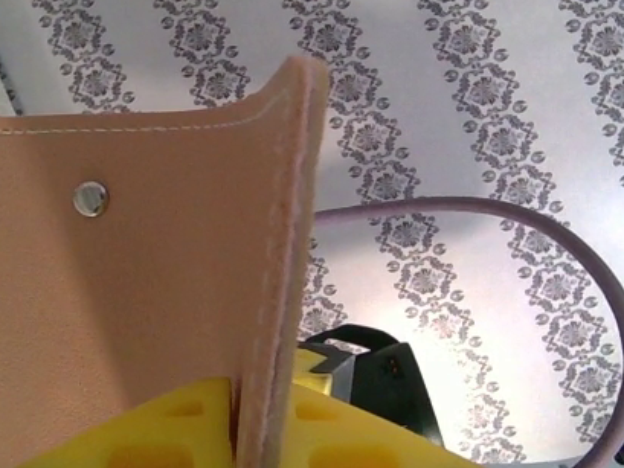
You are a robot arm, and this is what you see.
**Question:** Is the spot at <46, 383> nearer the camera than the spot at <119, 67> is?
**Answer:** yes

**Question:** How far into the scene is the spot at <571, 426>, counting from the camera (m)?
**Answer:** 0.755

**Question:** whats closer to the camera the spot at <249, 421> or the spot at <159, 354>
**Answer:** spot at <249, 421>

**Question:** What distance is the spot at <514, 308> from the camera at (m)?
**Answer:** 0.724

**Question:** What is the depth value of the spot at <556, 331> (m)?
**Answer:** 0.730

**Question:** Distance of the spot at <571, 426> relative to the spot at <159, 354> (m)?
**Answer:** 0.752

